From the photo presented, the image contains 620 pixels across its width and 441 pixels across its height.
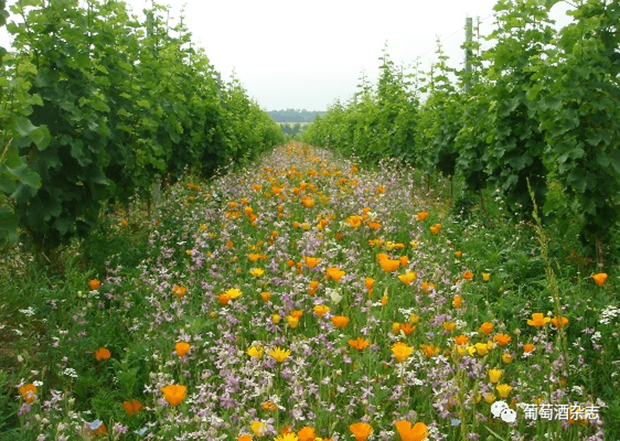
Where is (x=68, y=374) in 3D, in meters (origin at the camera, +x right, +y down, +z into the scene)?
(-1.31, 0.84, 2.91)

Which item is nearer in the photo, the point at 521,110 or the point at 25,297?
the point at 25,297

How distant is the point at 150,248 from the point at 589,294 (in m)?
3.99

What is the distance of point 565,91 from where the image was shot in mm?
4922

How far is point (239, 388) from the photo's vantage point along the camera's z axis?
8.45 ft

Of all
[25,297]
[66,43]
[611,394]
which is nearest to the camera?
[611,394]

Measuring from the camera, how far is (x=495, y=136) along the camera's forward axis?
638 centimetres

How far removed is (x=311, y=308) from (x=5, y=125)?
2239 millimetres

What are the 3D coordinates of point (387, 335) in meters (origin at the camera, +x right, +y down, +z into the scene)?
(0.47, 0.70, 3.23)

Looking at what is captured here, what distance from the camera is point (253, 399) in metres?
2.85

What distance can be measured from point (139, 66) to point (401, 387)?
6118mm

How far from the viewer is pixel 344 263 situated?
182 inches

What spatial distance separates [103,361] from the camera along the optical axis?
3211 mm

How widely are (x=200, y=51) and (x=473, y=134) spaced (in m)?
5.86

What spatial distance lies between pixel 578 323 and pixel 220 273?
2654mm

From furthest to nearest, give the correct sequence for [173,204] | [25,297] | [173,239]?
[173,204]
[173,239]
[25,297]

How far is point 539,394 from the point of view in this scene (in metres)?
2.56

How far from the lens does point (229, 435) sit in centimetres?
232

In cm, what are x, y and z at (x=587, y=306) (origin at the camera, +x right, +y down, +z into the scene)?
(188, 58, 362)

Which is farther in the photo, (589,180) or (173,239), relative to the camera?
(173,239)

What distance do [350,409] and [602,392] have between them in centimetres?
151

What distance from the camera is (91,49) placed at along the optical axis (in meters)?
5.48

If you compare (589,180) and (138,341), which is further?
(589,180)
